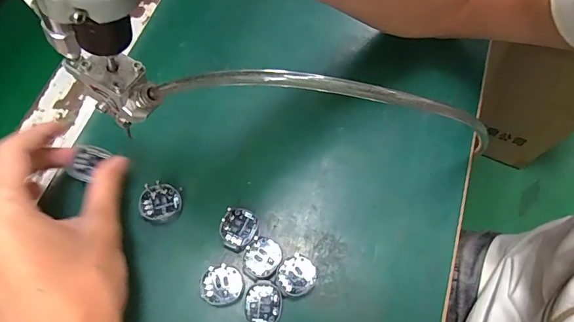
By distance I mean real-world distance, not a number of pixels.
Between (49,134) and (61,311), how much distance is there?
116 mm

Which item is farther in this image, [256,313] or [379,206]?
[379,206]

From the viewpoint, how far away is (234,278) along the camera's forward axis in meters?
0.269

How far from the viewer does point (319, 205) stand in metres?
0.300

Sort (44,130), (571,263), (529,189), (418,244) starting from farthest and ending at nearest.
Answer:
(529,189), (571,263), (418,244), (44,130)

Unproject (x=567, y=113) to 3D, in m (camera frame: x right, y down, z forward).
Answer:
(0.658, -0.112, 0.954)

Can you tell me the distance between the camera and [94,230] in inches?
9.06

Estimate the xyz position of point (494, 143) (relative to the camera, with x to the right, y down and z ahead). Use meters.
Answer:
(0.552, -0.048, 1.081)

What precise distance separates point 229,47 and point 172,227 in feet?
0.533

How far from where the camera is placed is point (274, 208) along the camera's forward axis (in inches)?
11.75

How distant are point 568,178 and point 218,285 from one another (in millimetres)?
1226

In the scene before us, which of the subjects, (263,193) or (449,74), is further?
(449,74)

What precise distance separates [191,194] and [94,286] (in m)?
0.100

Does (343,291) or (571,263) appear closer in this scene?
(343,291)

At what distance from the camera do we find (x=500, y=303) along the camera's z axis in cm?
40.0

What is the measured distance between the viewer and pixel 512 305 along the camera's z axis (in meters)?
0.394

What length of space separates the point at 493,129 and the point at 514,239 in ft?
2.108

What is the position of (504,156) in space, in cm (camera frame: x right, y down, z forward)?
(58.5, -1.1, 109.4)

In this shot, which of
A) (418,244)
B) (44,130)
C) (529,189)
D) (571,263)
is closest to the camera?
(44,130)

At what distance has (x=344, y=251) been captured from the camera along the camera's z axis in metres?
0.286

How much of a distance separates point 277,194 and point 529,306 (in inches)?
10.54

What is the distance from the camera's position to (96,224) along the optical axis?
0.234 meters

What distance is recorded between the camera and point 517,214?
1.205 metres
